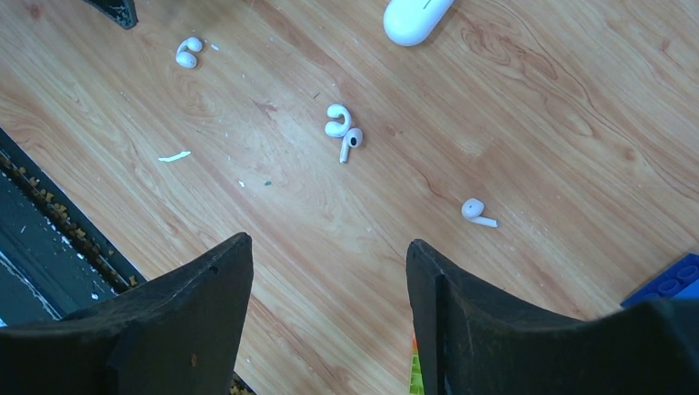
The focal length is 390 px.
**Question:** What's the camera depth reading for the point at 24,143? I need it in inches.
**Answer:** 15.3 inches.

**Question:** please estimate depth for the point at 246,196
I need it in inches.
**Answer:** 13.9 inches.

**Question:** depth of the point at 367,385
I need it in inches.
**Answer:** 13.5 inches.

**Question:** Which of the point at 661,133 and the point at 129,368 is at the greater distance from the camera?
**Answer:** The point at 661,133.

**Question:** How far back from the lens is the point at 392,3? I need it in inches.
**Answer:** 12.0 inches.

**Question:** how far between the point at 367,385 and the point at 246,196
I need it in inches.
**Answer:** 7.9 inches.

